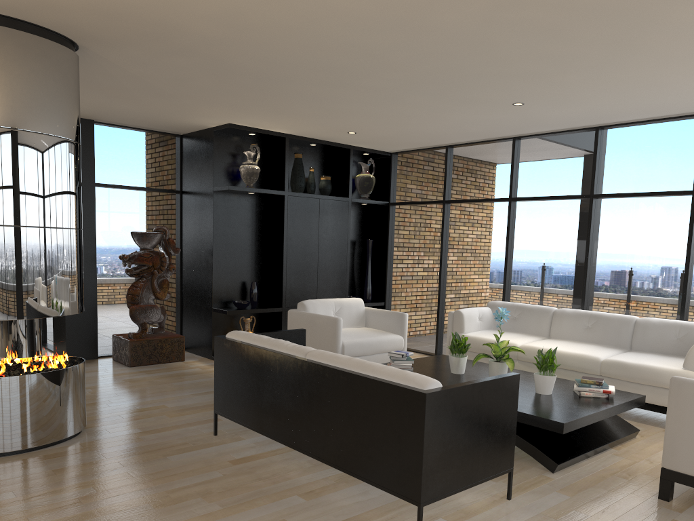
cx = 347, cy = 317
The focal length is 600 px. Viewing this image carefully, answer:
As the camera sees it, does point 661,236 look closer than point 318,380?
No

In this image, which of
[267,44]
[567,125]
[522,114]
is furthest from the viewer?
[567,125]

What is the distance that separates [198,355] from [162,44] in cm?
420

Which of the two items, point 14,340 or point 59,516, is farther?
point 14,340

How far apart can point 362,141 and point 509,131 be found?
187 cm

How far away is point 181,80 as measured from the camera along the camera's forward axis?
16.2 feet

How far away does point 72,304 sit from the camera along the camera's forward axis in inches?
164

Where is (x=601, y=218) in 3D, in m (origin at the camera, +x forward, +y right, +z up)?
(6.25, 2.66, 1.04)

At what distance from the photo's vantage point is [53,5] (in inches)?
134

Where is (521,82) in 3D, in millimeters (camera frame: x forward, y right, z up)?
(4649, 1356, 1828)

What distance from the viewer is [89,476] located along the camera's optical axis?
11.9 feet

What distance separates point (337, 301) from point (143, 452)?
2.95 m

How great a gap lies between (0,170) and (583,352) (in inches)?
192

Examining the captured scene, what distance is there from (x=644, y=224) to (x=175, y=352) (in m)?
5.25

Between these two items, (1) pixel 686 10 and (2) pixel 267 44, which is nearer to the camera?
(1) pixel 686 10

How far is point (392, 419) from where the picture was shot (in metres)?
3.05

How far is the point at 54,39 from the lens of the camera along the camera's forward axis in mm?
3866

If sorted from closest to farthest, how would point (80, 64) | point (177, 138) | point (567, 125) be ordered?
point (80, 64) < point (567, 125) < point (177, 138)

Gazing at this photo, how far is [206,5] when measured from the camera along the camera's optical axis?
10.9 feet

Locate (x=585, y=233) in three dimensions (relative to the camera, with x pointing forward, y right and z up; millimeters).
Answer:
(6385, 2549, 905)

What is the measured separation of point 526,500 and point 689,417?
3.40ft

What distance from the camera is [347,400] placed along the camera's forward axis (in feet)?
10.8

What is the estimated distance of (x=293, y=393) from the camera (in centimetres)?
367
